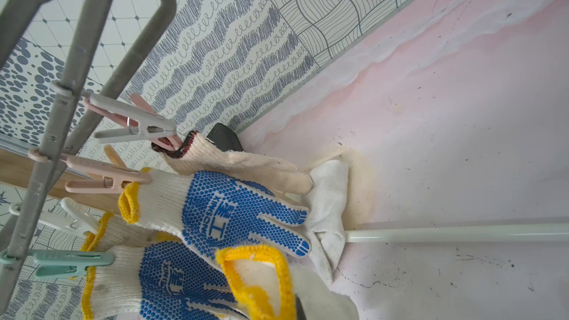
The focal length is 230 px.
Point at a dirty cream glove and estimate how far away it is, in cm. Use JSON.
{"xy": [197, 156], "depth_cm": 22.2}
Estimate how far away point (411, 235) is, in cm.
24.3
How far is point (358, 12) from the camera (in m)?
0.416
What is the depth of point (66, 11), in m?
0.413
